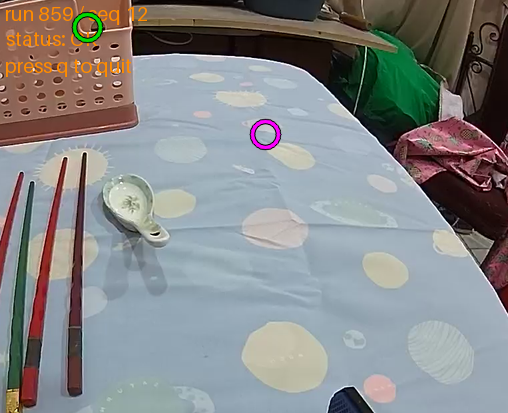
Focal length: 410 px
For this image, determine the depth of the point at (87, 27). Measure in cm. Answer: 38.4
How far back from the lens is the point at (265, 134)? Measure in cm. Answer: 42.2
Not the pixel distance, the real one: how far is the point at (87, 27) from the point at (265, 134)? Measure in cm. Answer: 21.8
